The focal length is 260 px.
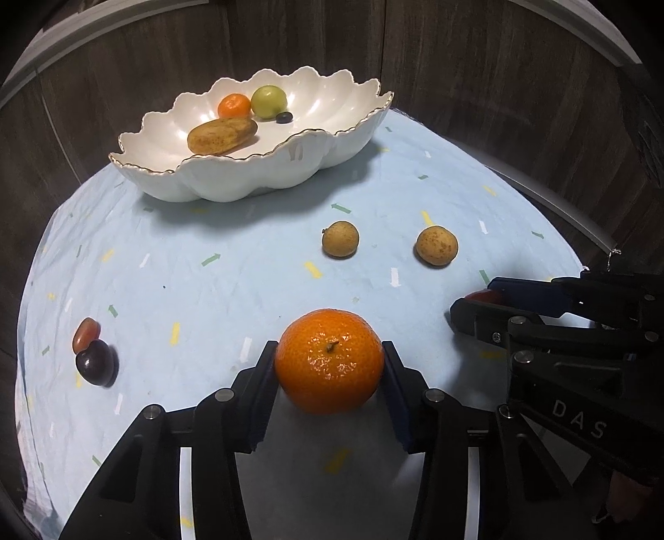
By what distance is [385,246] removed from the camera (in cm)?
16.8

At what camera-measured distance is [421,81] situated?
0.315 metres

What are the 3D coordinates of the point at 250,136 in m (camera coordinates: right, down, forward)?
(-0.084, -0.157, 0.233)

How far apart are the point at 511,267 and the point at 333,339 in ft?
0.500

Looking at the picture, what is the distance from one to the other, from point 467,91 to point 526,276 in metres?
0.348

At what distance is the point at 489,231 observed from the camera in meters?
0.176

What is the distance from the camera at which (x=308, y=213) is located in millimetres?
188

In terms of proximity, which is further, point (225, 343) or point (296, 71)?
point (296, 71)

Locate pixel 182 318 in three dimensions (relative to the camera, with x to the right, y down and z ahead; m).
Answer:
(-0.091, 0.023, 0.139)

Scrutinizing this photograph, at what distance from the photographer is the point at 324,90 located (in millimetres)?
267

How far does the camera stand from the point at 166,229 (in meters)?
0.183

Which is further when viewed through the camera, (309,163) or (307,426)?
(309,163)

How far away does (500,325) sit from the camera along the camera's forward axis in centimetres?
9.4

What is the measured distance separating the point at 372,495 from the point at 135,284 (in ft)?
0.668

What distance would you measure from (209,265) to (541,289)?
0.206 metres

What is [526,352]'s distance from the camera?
0.206 ft

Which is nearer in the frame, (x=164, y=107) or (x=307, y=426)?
(x=307, y=426)

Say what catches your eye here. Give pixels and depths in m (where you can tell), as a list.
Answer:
- green fruit [269, 101]: 0.255 m
- reddish grape [86, 334]
- brown oblong fruit [221, 136]: 0.211 m
- dark plum [95, 363]
- big orange [329, 361]: 0.090 m
- white scalloped bowl [257, 182]: 0.160 m
